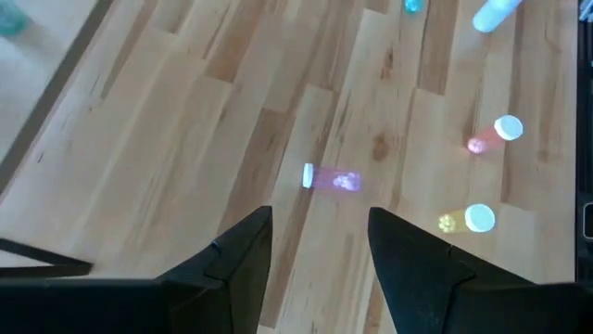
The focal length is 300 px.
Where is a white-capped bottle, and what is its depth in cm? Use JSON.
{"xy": [483, 24], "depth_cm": 42.0}
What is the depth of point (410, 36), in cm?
41.7
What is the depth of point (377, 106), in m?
0.381
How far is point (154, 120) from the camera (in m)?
0.351
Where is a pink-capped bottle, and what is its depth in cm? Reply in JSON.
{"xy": [505, 131], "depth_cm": 31.7}
